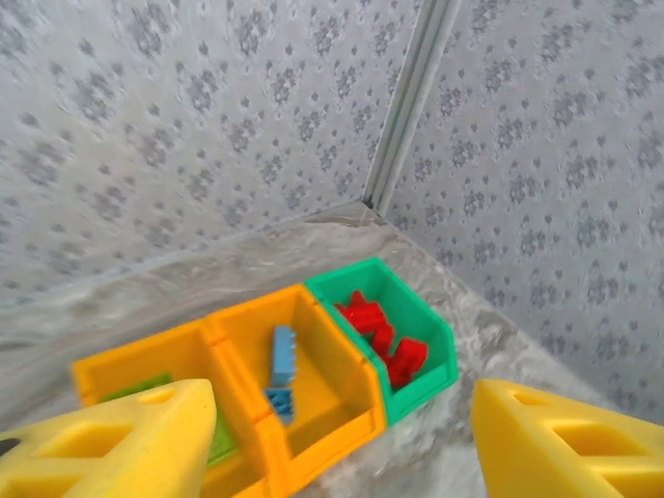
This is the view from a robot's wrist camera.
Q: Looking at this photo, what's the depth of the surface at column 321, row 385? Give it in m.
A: Approximately 0.470 m
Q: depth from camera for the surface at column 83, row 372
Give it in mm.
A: Approximately 343 mm
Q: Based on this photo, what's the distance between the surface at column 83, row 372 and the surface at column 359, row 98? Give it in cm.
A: Approximately 53.4 cm
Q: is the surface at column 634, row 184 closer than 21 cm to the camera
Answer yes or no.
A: No
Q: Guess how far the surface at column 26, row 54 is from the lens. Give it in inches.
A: Approximately 13.8 in
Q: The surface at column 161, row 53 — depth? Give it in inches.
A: Approximately 16.6 in
